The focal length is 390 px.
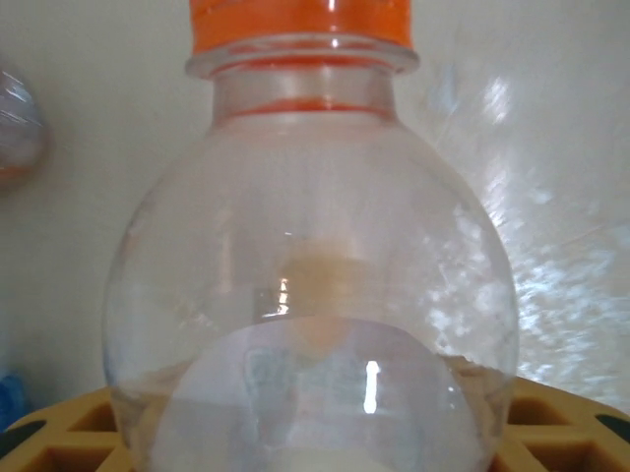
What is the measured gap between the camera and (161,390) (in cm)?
6.3

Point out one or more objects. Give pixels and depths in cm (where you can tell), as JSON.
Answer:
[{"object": "tabletop", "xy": [551, 147], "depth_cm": 16.7}, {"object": "clear orange-capped bottle", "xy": [305, 246]}]

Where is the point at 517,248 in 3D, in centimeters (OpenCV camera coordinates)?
(9.2, 0.7, 17.0)

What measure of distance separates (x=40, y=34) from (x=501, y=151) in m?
0.215

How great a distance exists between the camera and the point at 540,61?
0.165m

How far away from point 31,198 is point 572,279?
0.251 m

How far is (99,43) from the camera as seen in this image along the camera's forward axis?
17.3 cm

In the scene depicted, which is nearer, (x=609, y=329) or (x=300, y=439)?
(x=300, y=439)

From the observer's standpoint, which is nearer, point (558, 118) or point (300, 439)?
point (300, 439)

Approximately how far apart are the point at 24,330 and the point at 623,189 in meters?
0.283

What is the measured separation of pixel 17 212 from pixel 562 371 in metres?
0.263

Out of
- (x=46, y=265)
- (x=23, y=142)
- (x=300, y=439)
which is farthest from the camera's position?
(x=46, y=265)

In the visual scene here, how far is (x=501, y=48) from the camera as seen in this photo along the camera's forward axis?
166mm

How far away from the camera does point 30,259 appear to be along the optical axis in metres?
0.179

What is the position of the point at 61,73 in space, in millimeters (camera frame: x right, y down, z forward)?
(-114, -74, 174)

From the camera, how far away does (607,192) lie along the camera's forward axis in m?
0.167

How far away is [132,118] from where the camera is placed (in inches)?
6.84

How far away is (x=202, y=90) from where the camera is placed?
0.172 meters
